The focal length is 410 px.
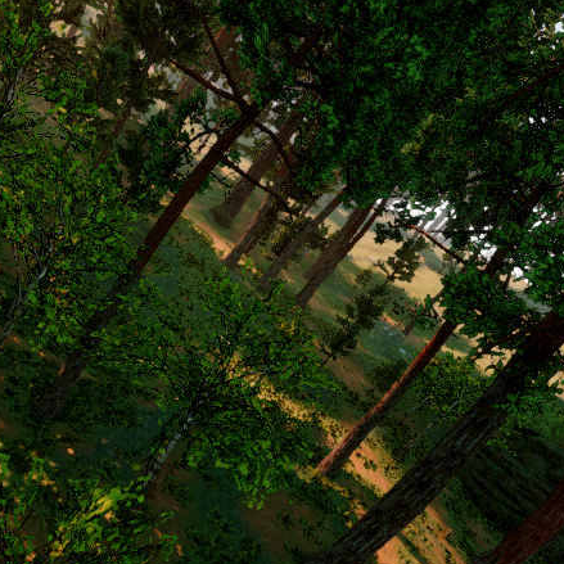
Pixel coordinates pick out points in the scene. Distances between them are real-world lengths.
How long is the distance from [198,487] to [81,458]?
161 inches

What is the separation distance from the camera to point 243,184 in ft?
140

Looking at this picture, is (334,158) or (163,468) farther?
(163,468)

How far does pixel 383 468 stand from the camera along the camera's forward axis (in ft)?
71.0

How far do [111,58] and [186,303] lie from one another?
53.4 feet

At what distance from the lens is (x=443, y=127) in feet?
50.4

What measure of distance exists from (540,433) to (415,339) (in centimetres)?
1911

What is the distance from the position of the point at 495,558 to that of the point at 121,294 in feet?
36.8

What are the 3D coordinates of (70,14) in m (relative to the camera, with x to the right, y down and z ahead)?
(-17.05, -21.17, 32.61)

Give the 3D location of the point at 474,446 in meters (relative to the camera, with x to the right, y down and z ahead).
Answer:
(4.76, 4.18, 10.75)

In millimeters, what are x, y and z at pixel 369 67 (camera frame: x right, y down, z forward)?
(1667, -4267, 8960)

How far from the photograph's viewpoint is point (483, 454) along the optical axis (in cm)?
2954

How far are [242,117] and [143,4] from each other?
74.0 ft

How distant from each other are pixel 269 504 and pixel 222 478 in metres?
1.88

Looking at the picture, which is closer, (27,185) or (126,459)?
(126,459)

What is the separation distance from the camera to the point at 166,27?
3070 cm

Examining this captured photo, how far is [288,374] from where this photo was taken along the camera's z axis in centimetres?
1181

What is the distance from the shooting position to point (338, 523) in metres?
15.2

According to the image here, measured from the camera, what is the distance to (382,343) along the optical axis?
41.8m

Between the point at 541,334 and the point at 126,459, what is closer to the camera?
the point at 541,334

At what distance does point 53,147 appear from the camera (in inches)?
591

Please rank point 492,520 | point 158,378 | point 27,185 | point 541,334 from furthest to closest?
point 492,520 > point 27,185 > point 158,378 > point 541,334

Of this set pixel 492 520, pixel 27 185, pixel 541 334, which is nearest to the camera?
pixel 541 334
